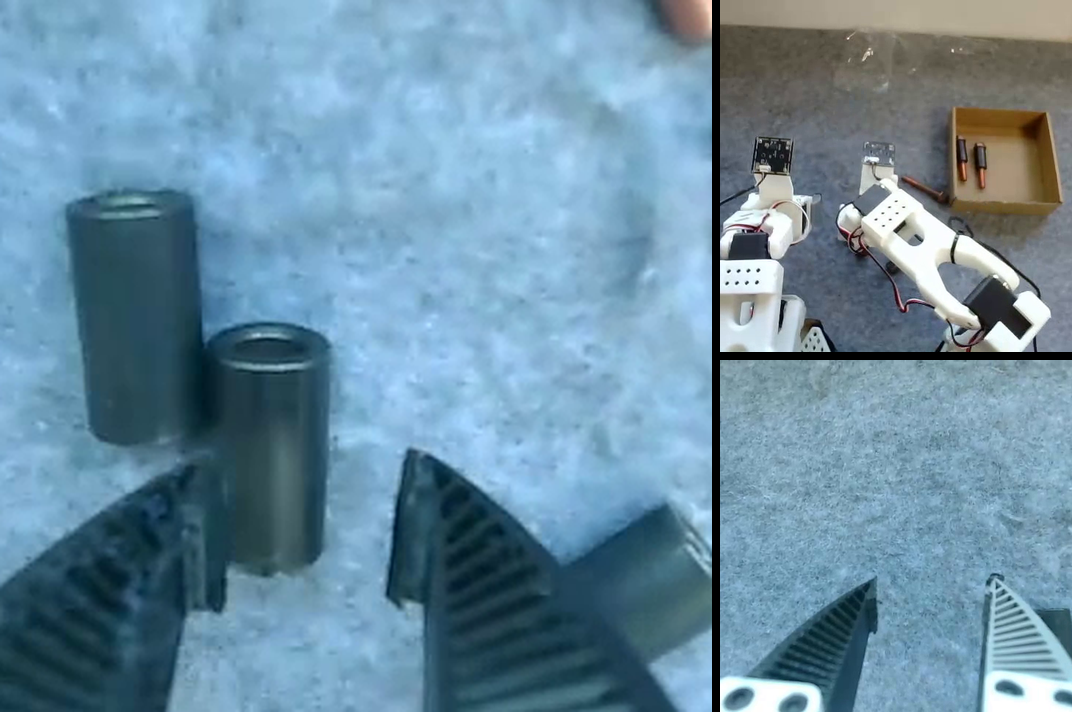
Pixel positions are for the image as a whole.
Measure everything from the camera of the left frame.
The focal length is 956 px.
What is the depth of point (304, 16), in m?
0.129
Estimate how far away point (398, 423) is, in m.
0.146
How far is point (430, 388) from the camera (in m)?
0.144
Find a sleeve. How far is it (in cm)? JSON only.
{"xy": [270, 436], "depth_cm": 13.6}
